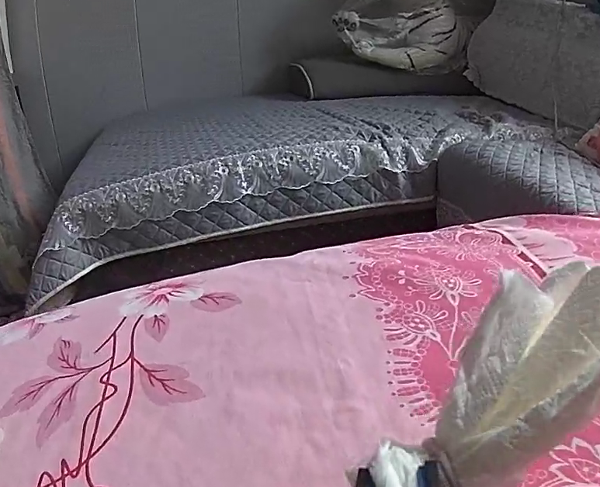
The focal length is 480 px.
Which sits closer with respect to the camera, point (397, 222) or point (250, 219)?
point (250, 219)

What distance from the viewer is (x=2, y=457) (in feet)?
0.698

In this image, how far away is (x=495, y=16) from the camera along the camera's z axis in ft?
5.834

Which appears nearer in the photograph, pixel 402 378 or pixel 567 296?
pixel 567 296

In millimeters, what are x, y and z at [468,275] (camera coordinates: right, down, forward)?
(112, 19, 305)

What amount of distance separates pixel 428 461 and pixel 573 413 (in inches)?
1.69

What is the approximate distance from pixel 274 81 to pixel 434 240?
1.757 meters

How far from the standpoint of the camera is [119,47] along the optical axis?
172.1cm

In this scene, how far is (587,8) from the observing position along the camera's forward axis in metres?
1.368

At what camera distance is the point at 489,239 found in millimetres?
356

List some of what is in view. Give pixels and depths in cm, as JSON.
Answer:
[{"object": "pink bedspread", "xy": [161, 380], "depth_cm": 25.0}, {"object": "plush tiger", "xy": [401, 19], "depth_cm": 173.9}, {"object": "grey quilted sofa", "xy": [269, 163], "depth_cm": 108.5}, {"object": "crumpled white paper wad", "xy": [537, 368], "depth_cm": 11.9}]

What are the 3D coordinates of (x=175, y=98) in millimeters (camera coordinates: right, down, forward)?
(-523, -614, 1880)

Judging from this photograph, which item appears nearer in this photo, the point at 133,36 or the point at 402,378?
the point at 402,378

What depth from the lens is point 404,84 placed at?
1.769 meters

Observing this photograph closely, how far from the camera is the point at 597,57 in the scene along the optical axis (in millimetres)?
1285

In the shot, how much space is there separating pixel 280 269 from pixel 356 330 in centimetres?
8.8

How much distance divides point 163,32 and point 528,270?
6.045 ft

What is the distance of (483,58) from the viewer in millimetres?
1790
